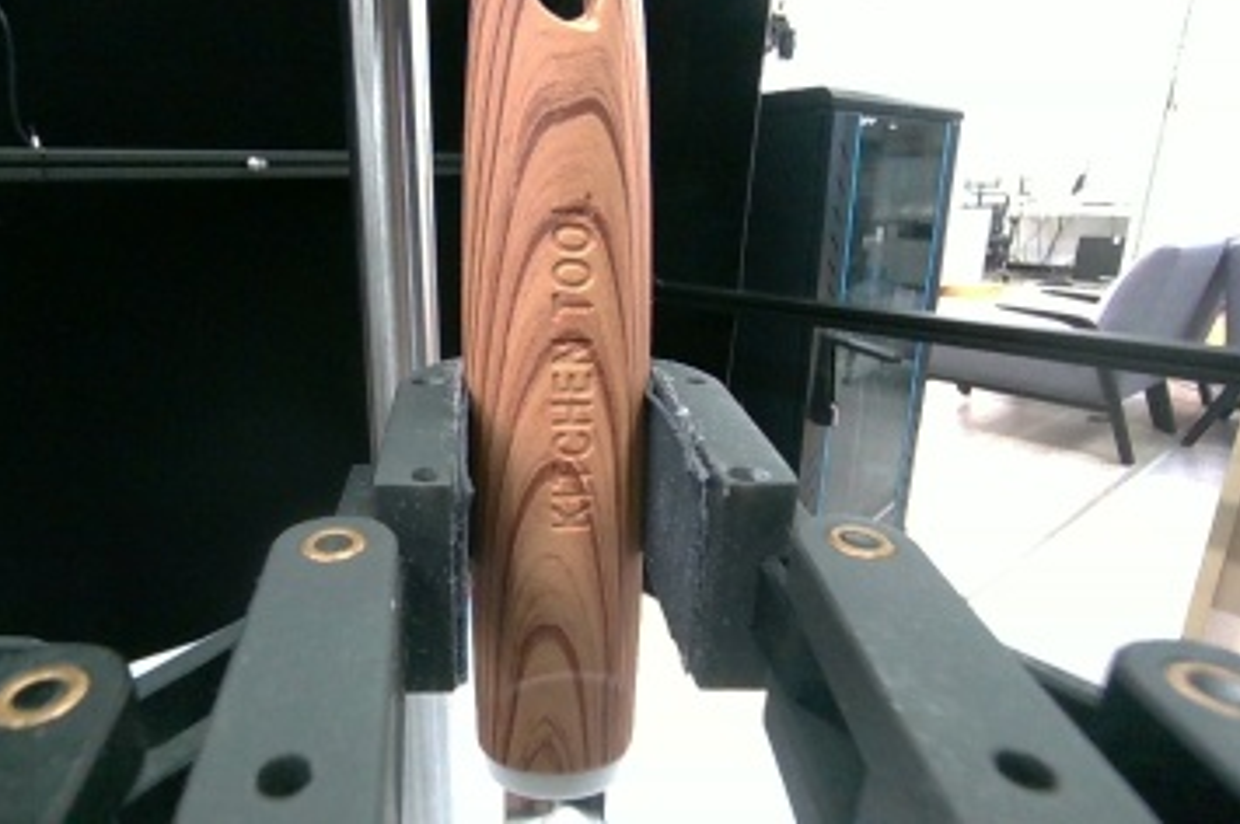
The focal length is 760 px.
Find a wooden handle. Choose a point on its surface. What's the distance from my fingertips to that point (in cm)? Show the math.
Where the fingertips would meet: at (568, 448), depth ≈ 11.2 cm
Wooden handle: at (557, 99), depth ≈ 8.8 cm
Ahead = object depth - fingertip depth = 8.8 - 11.2 = -2.4 cm
Right of the fingertips ≈ -0.3 cm
Down from the fingertips ≈ -4.2 cm
Total distance = √(ahead² + right² + down²) = √((-2.4)² + (-0.3)² + (-4.2)²) = 4.8 cm
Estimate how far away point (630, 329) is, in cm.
9.4
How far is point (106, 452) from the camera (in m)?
1.121
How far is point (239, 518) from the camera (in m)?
1.262
